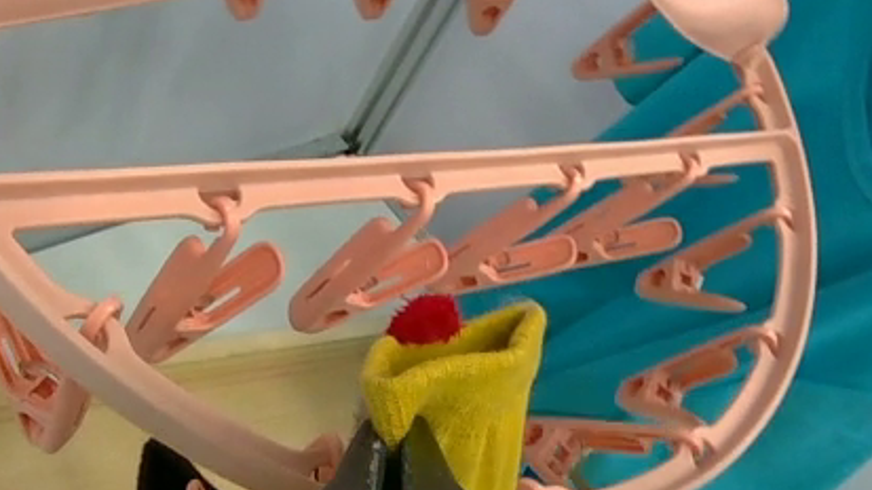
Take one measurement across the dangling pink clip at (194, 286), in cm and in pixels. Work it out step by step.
Actual size: about 1.9 cm
Edge pixels: (169, 257), (225, 322)
Size in the image = sqrt((225 - 169)^2 + (322 - 257)^2) = 86 px
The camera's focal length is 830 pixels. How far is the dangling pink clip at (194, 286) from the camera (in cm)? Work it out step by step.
Depth = focal length * actual size / size in the image = 830 * 1.9 / 86 = 18.3 cm
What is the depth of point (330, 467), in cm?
17.3
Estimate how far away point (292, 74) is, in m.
0.747
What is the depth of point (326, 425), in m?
0.659
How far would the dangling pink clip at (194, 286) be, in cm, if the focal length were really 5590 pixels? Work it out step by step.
Depth = focal length * actual size / size in the image = 5590 * 1.9 / 86 = 123.5 cm
